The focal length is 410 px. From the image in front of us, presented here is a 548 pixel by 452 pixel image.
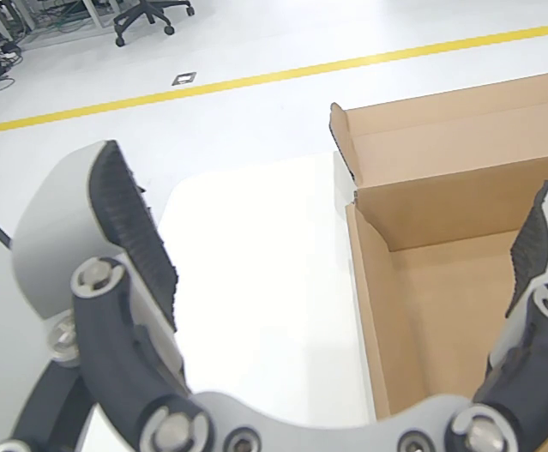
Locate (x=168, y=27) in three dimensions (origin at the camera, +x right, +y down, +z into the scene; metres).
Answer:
(-0.773, -1.425, 2.871)

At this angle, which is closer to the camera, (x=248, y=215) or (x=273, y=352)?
(x=273, y=352)

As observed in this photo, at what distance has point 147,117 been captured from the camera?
2135mm

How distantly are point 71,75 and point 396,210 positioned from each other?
3.02m

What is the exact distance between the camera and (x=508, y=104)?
0.48 meters

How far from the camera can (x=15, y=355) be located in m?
0.60

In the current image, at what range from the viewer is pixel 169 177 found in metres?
1.76

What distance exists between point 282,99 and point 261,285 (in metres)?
1.67

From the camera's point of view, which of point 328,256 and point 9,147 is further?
point 9,147

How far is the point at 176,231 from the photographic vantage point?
1.522 feet

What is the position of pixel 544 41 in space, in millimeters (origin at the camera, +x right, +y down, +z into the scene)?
(1287, -866, 1694)

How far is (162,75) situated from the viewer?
2449 mm

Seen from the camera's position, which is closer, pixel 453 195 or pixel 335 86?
pixel 453 195

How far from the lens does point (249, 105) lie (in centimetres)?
195.8

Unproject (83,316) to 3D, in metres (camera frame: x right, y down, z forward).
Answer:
(-0.034, 0.016, 0.081)

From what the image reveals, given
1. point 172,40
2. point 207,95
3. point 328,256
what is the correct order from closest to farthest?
point 328,256, point 207,95, point 172,40

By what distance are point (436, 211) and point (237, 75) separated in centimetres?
206.7

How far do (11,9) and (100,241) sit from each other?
4.70 metres

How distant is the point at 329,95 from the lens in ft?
6.07

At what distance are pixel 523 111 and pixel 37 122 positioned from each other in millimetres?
2648

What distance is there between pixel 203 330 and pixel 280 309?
0.07 metres

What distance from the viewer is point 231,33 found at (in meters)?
2.60

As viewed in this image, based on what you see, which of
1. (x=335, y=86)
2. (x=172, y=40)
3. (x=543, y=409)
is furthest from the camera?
(x=172, y=40)
